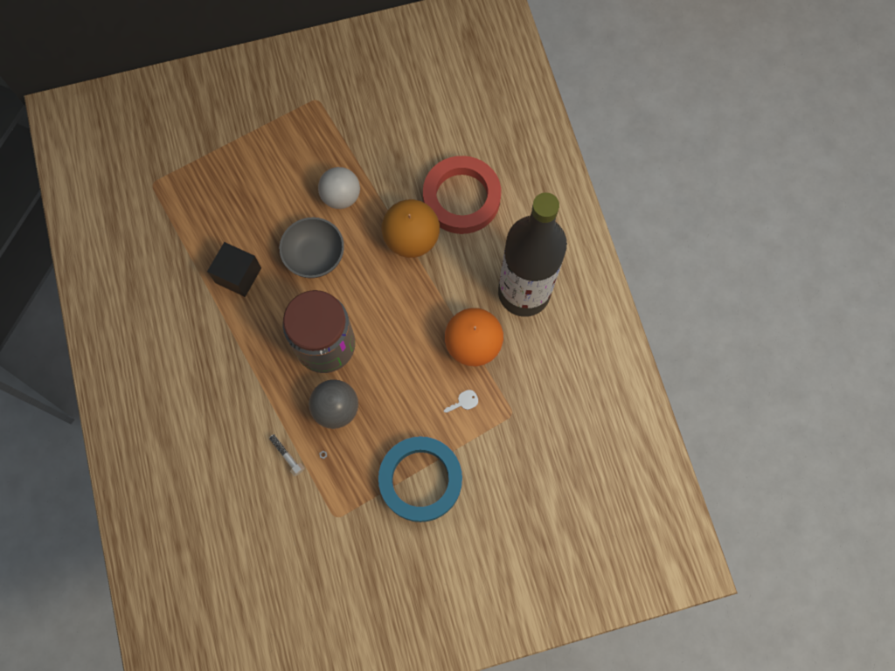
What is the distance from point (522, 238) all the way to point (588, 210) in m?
0.285

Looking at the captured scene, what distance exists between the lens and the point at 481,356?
125.7 cm

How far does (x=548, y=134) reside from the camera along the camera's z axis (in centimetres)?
141.7

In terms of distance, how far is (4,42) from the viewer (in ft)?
4.315

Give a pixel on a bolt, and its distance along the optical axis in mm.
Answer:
(287,456), 1264 mm

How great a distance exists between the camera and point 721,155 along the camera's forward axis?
7.905 feet

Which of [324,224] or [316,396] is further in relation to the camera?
[324,224]

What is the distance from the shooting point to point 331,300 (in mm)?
1211

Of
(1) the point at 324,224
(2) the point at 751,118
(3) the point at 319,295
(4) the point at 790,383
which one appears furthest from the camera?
(2) the point at 751,118

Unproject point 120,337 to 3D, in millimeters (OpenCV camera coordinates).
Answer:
(-464, 3, 1324)

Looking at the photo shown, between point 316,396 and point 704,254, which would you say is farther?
point 704,254

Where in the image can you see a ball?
(333, 404)

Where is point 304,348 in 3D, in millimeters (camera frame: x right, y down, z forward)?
(-183, 16, 1198)

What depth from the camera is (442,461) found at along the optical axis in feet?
4.144

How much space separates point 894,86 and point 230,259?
1964 mm

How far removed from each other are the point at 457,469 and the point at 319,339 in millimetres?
254

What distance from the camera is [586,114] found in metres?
2.442

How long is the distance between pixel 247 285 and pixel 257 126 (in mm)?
262

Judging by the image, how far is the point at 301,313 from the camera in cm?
120.6
